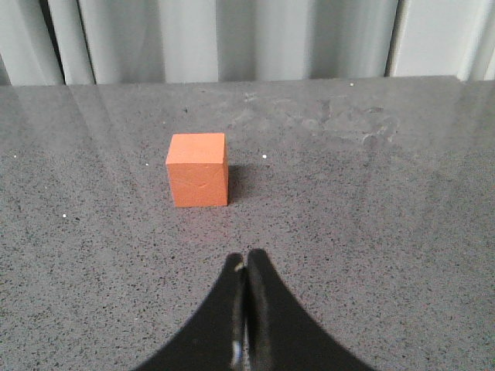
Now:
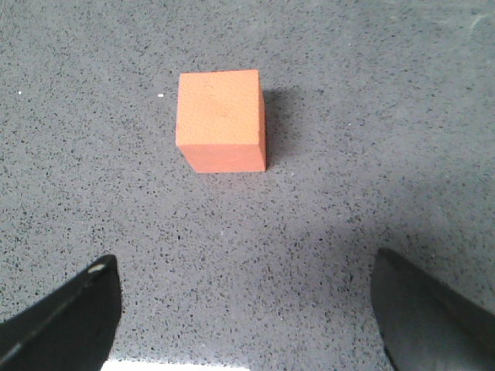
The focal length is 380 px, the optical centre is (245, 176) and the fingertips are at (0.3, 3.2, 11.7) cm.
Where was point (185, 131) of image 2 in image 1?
[172, 157]
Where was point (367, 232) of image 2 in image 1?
[302, 237]
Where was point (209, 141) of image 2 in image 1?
[189, 161]
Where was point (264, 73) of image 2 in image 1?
[229, 157]
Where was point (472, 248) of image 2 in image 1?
[380, 245]
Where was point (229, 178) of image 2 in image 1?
[199, 210]
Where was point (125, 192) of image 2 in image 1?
[115, 219]
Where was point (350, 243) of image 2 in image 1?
[290, 244]
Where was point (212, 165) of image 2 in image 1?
[187, 193]
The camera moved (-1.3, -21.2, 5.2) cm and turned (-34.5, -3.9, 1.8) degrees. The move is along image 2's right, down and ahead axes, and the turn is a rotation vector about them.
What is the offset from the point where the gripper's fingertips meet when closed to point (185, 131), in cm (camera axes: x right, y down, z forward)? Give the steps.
In image 1: (172, 157)
Lens distortion: small
With the camera's turn undone = (172, 157) rotated by (34.5, 3.9, -1.8) degrees = (179, -109)
Shift in y = -109 − 131 = -240 px
Pixels from centre = -109 − 176 = -285 px
Depth = (focal length × move down − pixels from centre × move ahead) / shift = (380 × (-21.2) − (-285) × 5.2) / (-240) = (-8056 − (-1482)) / (-240) = -6574 / (-240) = 27.4 cm
Right of the camera = (x − centre x) × depth / focal length = (185 − 245) × 27.4 / 380 = -4.3 cm
Down from the camera = (y − centre y) × depth / focal length = (131 − 176) × 27.4 / 380 = -3.2 cm
Offset = (right, down, depth) − fingertips = (-4.3, -3.2, 27.4) − (0.3, 3.2, 11.7) = (-4.6, -6.4, 15.7) cm
Between the fingers? no
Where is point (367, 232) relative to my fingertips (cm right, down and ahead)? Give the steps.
In image 1: (302, 237)
Lens distortion: small
With the camera's turn undone = (302, 237) rotated by (34.5, 3.9, -1.8) degrees = (334, -8)
Shift in y = -8 − 232 = -240 px
Pixels from centre = -8 − 176 = -184 px
Depth = (focal length × move down − pixels from centre × move ahead) / shift = (380 × (-21.2) − (-184) × 5.2) / (-240) = (-8056 − (-956.8)) / (-240) = -7099.2 / (-240) = 29.6 cm
Right of the camera = (x − centre x) × depth / focal length = (367 − 245) × 29.6 / 380 = 9.5 cm
Down from the camera = (y − centre y) × depth / focal length = (232 − 176) × 29.6 / 380 = 4.4 cm
Offset = (right, down, depth) − fingertips = (9.5, 4.4, 29.6) − (0.3, 3.2, 11.7) = (9.2, 1.2, 17.9) cm
Between the fingers? no
